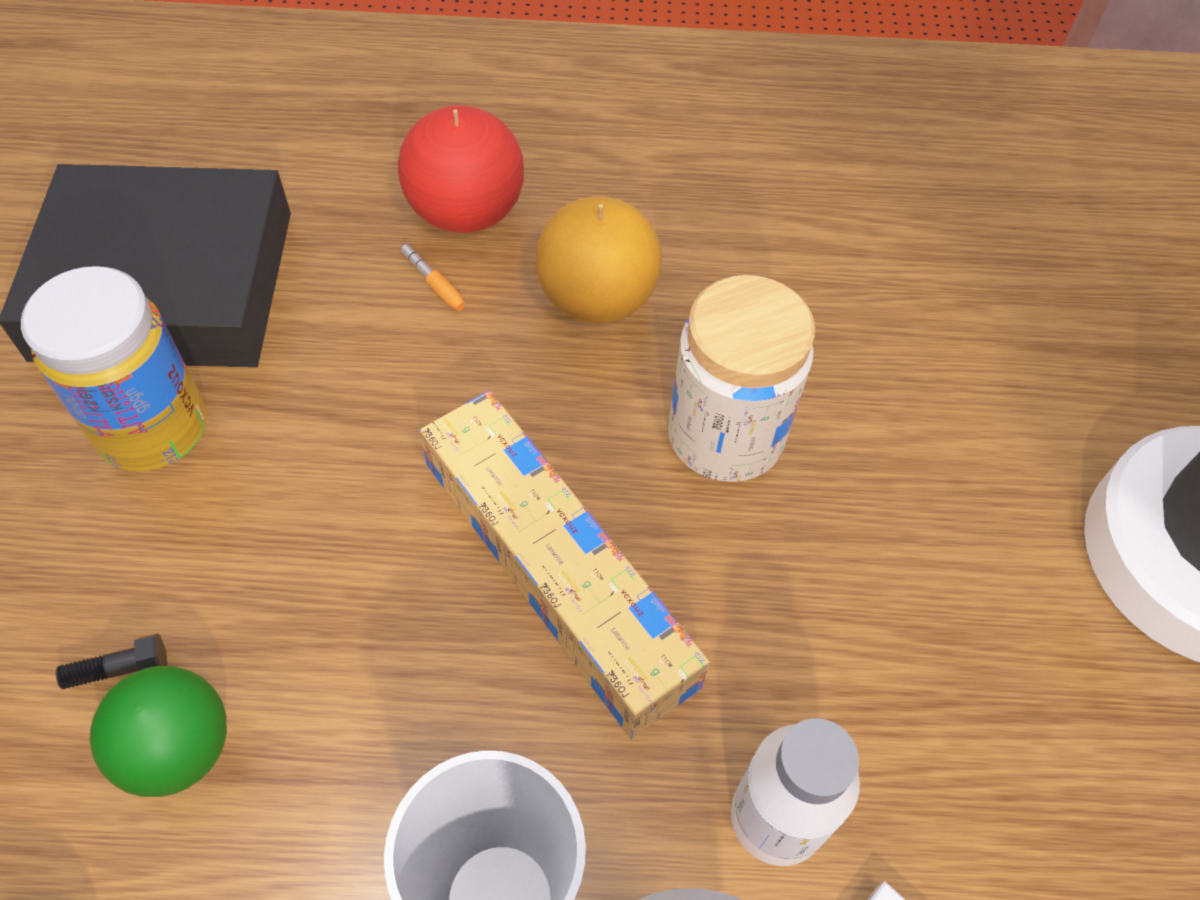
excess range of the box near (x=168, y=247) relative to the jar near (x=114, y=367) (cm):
10.5
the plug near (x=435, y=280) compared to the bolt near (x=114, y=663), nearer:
bolt
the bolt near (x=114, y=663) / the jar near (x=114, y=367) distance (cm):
14.0
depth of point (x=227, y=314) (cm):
59.7
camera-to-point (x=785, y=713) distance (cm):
52.8
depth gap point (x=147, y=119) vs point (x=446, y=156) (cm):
10.2
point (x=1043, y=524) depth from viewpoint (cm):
58.6
